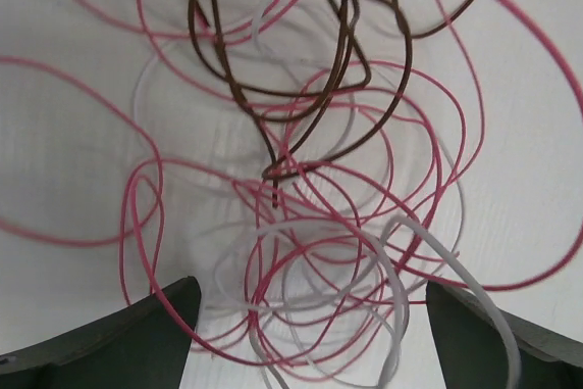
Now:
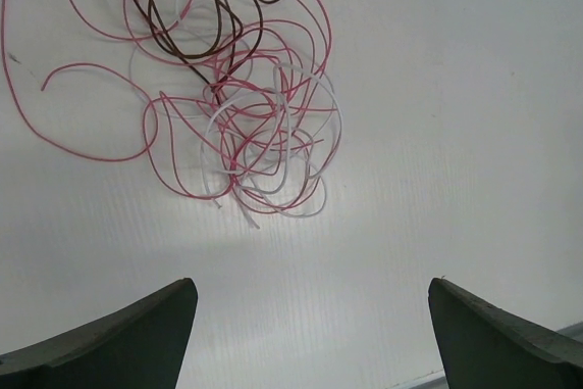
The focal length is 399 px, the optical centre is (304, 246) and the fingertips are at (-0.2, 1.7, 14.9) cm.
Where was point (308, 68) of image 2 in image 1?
[444, 174]
